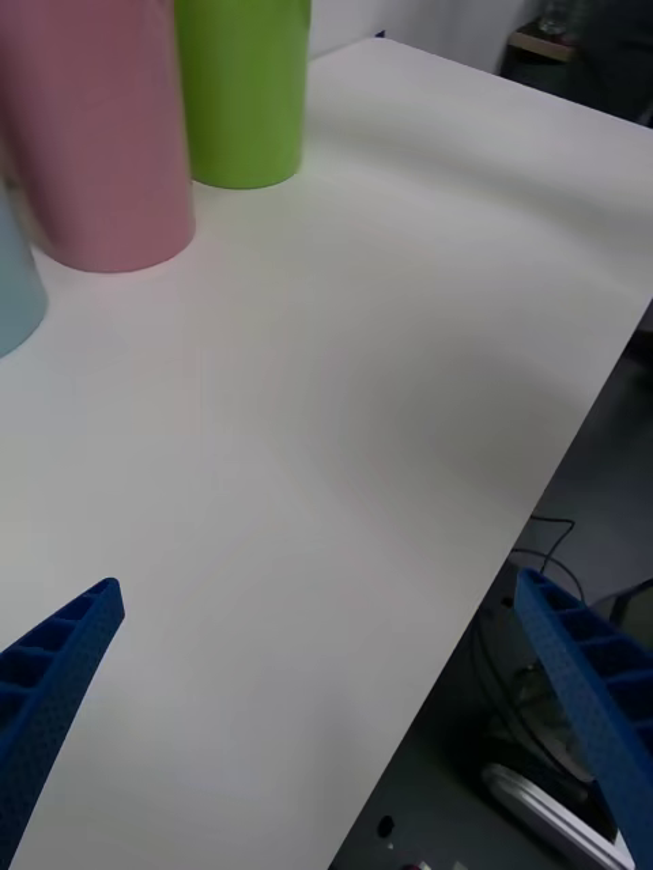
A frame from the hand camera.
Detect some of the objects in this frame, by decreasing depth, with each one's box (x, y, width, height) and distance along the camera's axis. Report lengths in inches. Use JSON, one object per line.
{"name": "black cable", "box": [472, 614, 114, 173], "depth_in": 31.4}
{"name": "green cup", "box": [175, 0, 135, 189], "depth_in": 19.3}
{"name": "pink cup", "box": [0, 0, 195, 272], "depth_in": 14.7}

